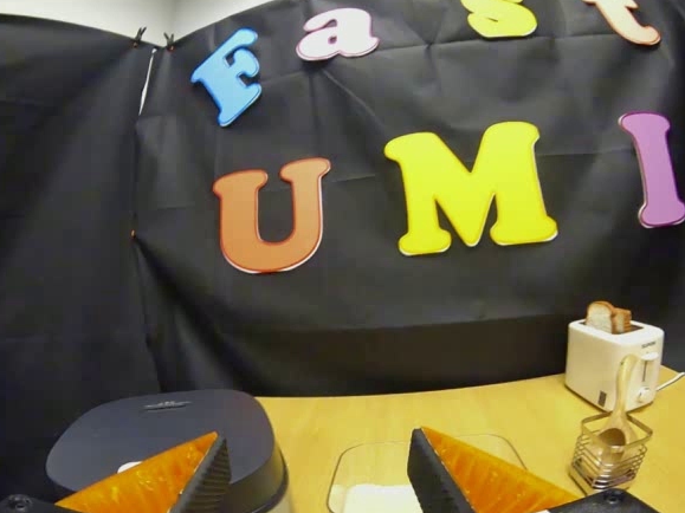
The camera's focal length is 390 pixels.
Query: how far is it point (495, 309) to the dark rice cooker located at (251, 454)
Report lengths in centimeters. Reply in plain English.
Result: They're about 60.8 centimeters apart.
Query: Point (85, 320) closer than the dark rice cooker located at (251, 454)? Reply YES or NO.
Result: NO
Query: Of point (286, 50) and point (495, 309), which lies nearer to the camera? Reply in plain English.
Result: Point (495, 309) is closer to the camera.
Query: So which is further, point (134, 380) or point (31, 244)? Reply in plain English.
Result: Point (134, 380) is the more distant one.
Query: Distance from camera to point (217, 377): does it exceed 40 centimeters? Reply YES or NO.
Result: YES
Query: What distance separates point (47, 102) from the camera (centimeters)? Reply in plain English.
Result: The depth is 71.1 centimeters.
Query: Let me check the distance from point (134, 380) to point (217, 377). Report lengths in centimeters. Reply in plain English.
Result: The distance is about 25.5 centimeters.
